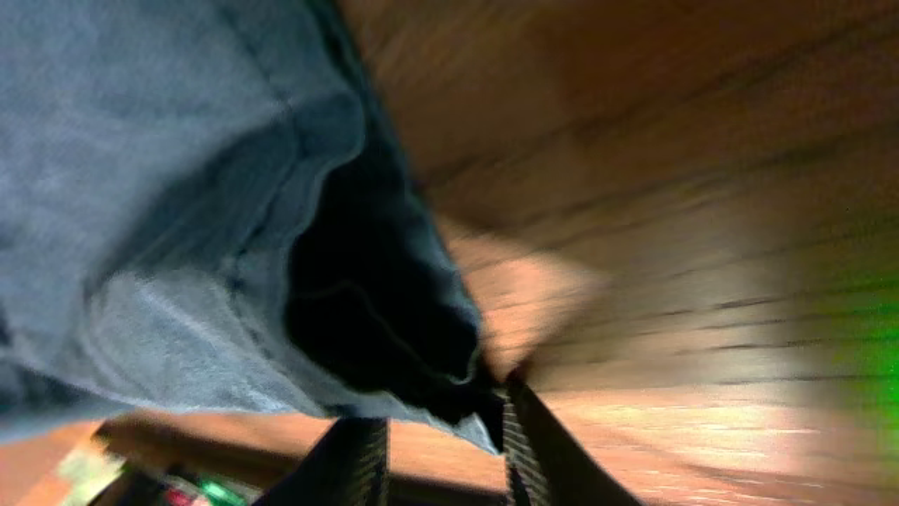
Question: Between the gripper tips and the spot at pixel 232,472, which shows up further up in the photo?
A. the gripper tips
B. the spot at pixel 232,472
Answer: A

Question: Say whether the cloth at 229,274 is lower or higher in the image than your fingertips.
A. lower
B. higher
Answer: B

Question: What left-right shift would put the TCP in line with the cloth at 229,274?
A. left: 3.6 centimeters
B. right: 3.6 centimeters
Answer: A

